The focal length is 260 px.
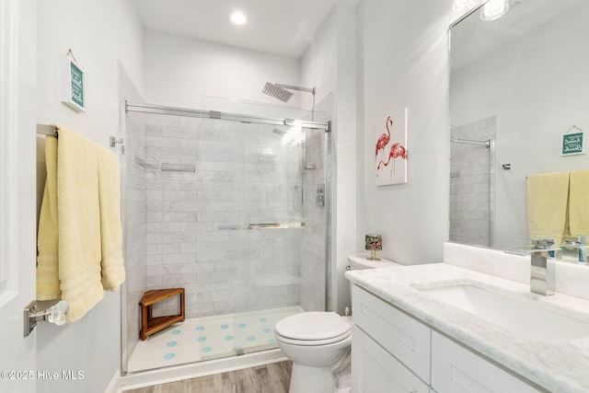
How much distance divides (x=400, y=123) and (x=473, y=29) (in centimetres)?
58

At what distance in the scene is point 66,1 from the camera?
1136mm

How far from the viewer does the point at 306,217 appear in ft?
7.77

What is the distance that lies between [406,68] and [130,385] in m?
2.79

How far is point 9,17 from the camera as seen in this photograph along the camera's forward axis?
566 mm

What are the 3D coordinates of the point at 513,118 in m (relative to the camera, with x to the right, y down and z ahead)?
(0.91, -0.33, 1.08)

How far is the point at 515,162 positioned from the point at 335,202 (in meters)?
1.27

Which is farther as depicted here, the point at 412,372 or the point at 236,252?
the point at 236,252

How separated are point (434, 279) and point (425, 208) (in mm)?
575

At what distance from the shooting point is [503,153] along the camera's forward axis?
1110mm

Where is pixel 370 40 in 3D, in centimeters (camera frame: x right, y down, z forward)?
(59, -122, 202)

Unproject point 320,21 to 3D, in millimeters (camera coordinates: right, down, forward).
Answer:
(243, -1619, 2391)

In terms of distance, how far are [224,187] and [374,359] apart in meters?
1.74

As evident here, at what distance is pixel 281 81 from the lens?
3.03m

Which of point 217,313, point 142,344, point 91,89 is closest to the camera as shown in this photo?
point 91,89

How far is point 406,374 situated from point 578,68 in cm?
117

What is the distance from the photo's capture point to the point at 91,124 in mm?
1385

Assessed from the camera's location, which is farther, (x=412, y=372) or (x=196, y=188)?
(x=196, y=188)

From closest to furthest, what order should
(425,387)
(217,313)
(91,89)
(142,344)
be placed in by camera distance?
1. (425,387)
2. (91,89)
3. (142,344)
4. (217,313)

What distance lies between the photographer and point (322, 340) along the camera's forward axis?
57.1 inches

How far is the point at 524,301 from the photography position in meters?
0.86

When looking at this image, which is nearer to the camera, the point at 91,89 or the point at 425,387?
the point at 425,387

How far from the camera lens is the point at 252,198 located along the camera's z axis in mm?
2225
